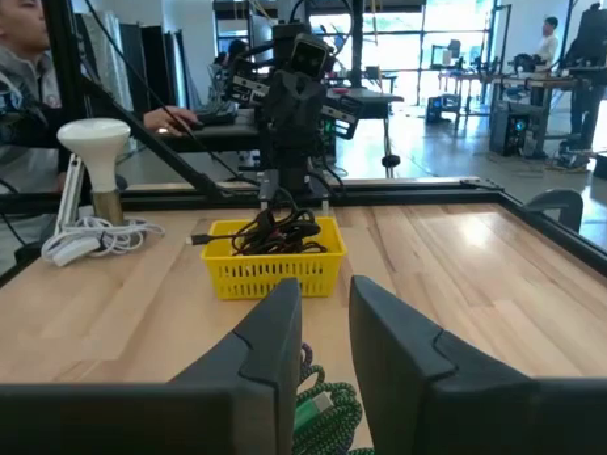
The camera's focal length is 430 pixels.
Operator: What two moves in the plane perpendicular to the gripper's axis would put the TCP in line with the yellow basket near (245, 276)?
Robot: 5.5 cm to the left and 15.6 cm down
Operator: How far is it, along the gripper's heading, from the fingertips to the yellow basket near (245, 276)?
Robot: roughly 30.5 cm
